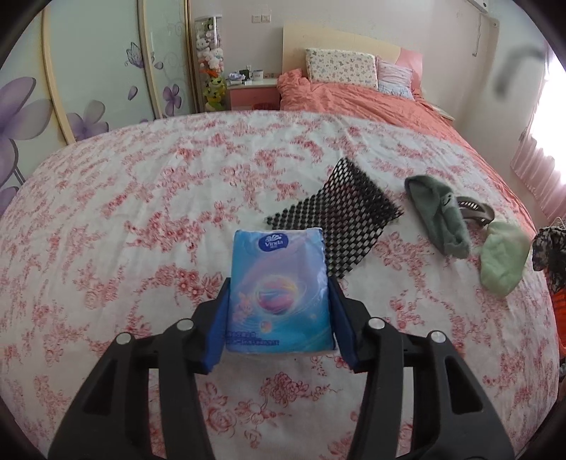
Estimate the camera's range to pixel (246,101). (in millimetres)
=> From the lens, pixel (246,101) is about 1583 millimetres away.
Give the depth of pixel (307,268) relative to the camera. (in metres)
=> The range from the camera to pixel (307,268) is 0.108 metres.
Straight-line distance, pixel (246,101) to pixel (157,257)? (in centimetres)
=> In the real scene, pixel (246,101) and pixel (157,257) are separated by 182.5 centimetres, point to point.
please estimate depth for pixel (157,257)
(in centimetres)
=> Looking through the camera, pixel (157,257) is about 15.2 centimetres away.
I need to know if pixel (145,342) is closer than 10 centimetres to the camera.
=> Yes.
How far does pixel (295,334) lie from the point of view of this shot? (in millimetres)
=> The distance from the camera to pixel (295,334) is 91 millimetres.
